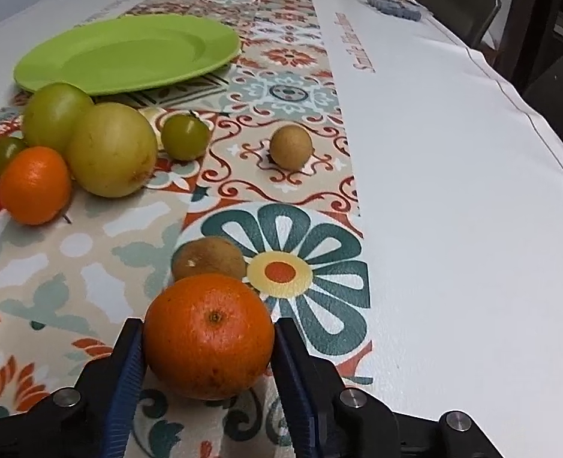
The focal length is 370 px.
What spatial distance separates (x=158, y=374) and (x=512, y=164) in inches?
12.56

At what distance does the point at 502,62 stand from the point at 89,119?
204.1 cm

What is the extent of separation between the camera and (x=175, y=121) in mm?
198

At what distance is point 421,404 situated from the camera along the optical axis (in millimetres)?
133

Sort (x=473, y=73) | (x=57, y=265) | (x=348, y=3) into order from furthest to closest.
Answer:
1. (x=348, y=3)
2. (x=473, y=73)
3. (x=57, y=265)

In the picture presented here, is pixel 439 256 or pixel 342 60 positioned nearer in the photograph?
pixel 439 256

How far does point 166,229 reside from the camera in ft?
0.575

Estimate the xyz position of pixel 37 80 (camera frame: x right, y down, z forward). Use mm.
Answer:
(-202, -130, 247)

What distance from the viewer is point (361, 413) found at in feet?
0.241

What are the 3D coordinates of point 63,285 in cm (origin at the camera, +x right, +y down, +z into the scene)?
(-9.6, 2.6, 14.3)

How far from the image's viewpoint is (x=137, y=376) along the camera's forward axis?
9.6 centimetres

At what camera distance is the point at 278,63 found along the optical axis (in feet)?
1.113

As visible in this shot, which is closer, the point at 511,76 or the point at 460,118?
the point at 460,118

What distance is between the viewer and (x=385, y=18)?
0.574m

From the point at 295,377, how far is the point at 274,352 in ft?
0.072

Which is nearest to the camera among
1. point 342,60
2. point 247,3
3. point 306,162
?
point 306,162

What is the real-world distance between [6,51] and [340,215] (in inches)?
18.65

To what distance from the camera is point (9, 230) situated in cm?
15.8

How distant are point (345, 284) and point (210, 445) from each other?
0.092 meters

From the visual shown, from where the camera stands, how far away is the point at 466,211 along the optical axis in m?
0.222

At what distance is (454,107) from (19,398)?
40.7cm

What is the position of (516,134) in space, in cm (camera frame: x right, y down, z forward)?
(25.7, -9.7, 33.0)

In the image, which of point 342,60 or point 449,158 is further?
point 342,60
